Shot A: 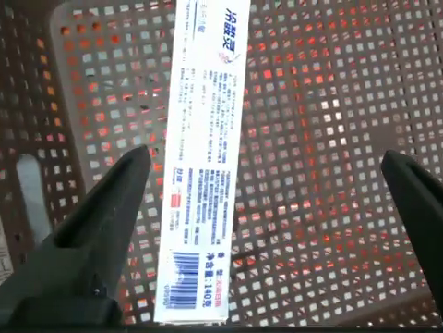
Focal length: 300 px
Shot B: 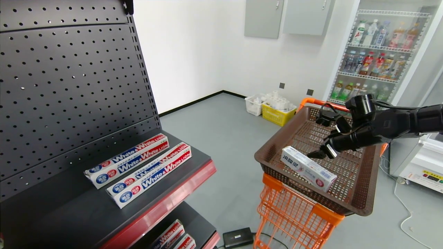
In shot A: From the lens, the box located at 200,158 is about 0.175m away.
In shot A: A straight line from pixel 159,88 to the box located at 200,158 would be 0.089m long.
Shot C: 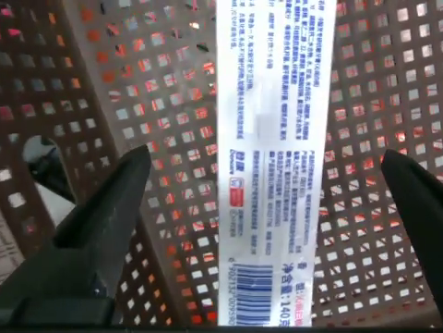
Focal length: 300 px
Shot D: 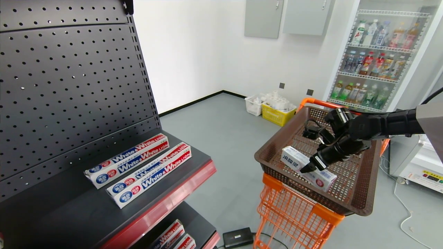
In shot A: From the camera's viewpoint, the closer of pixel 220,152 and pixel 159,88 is pixel 220,152.
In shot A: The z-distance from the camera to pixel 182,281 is 0.174m.
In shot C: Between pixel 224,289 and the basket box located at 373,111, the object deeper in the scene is the basket box located at 373,111.
